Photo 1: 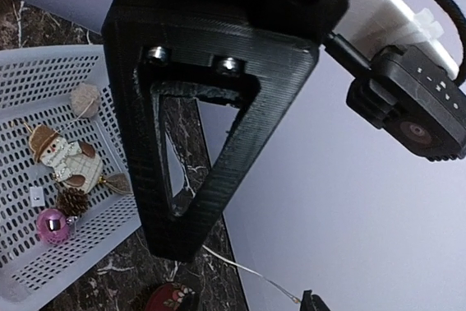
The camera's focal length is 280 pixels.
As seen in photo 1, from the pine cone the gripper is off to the right.
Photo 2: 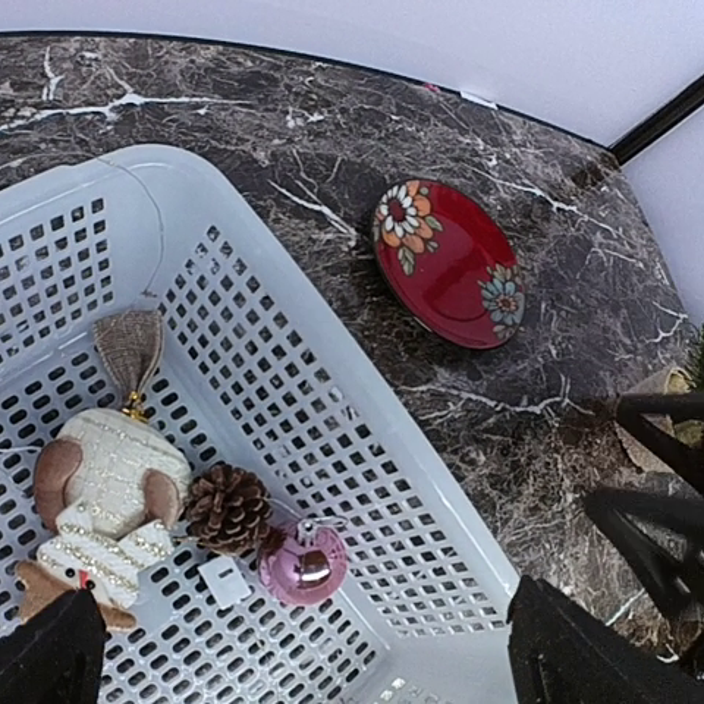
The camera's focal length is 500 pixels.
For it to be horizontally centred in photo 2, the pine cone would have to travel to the right.
